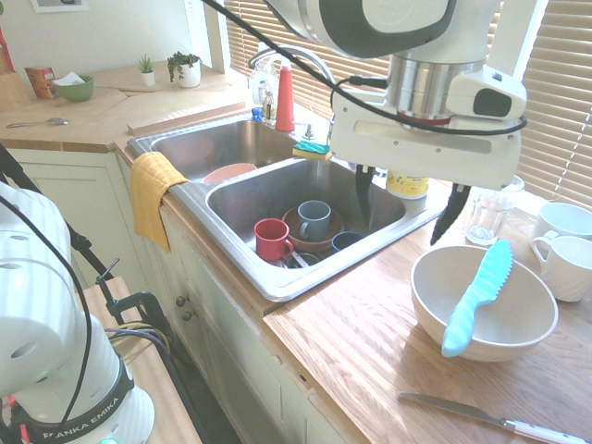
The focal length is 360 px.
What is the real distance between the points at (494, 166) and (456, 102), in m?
0.082
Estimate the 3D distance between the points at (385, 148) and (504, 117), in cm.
11.8
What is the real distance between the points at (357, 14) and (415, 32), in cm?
4.9
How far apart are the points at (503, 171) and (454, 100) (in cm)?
9.3
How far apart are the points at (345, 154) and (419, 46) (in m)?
0.146
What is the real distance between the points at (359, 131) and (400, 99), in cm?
6.7
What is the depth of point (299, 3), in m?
0.295
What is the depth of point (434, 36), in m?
0.288
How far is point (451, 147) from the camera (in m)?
0.370
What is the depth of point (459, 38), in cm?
30.2
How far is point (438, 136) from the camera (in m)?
0.372
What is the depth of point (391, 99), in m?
0.359
